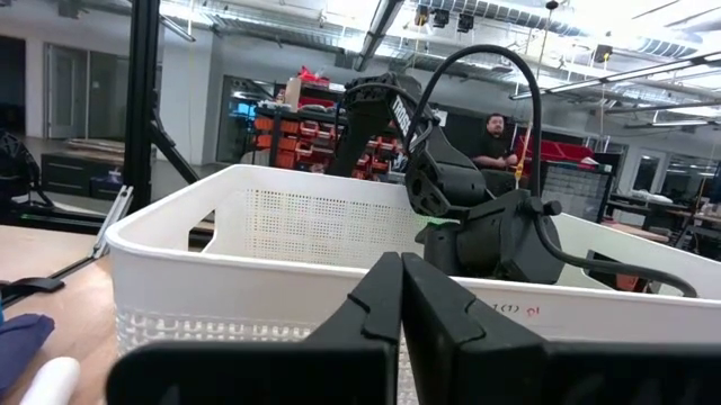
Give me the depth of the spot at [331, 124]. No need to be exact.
The spot at [331, 124] is at a depth of 232 centimetres.
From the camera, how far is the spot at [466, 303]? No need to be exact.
The spot at [466, 303] lies at roughly 7 centimetres from the camera.
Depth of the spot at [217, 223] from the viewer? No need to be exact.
The estimated depth of the spot at [217, 223] from the camera is 31 centimetres.
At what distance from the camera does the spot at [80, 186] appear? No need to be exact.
As far as I can tell, the spot at [80, 186] is 330 centimetres from the camera.
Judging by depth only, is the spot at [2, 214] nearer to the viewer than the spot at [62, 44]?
Yes.
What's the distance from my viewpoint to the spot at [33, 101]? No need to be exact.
The z-distance from the camera to the spot at [33, 101] is 430 centimetres.
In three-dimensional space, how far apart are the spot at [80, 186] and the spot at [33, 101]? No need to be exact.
Measured point to point, the spot at [80, 186] and the spot at [33, 101] are 197 centimetres apart.
